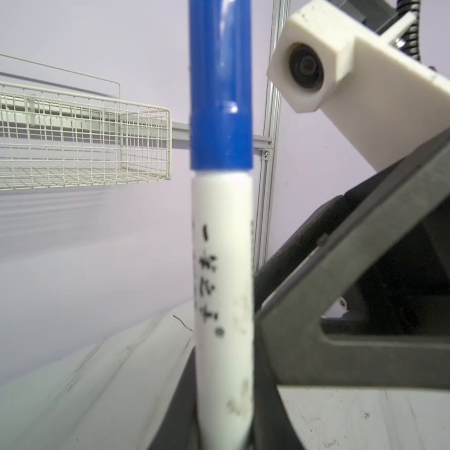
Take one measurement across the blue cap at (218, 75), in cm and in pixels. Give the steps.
Actual span ≈ 1.2 cm
Edge pixels: (190, 75), (251, 75)
Span in pixels = 251 - 190 = 61 px
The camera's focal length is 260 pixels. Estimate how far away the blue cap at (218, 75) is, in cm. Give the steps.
Depth = focal length * actual span / span in pixels = 260 * 1.2 / 61 = 5.1 cm
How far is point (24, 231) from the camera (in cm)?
38.5
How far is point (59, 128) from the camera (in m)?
0.376
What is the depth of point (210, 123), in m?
0.049
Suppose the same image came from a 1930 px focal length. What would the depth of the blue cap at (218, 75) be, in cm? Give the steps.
Depth = focal length * actual span / span in pixels = 1930 * 1.2 / 61 = 38.0 cm
